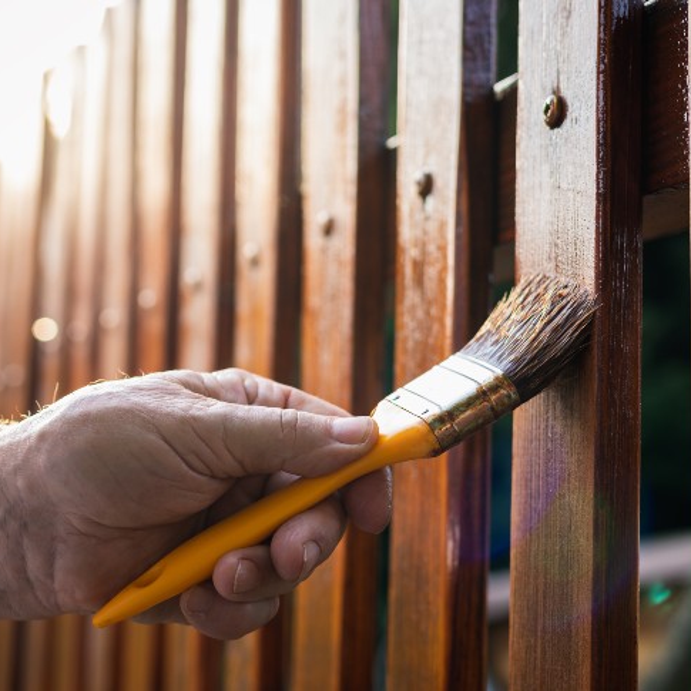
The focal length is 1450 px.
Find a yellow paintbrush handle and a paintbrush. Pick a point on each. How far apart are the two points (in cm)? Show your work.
Yellow paintbrush handle: at (267, 519), depth ≈ 48.4 cm
Paintbrush: at (401, 425), depth ≈ 47.0 cm
Gap in the image plane ≈ 5.4 cm
Depth gap = 48.4 - 47.0 = 1.4 cm
Total distance = √(gap in the image plane² + depth gap²) = √(5.4² + 1.4²) = 5.6 cm
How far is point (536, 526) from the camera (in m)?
0.473
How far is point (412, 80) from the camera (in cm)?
55.7
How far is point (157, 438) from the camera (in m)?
0.504
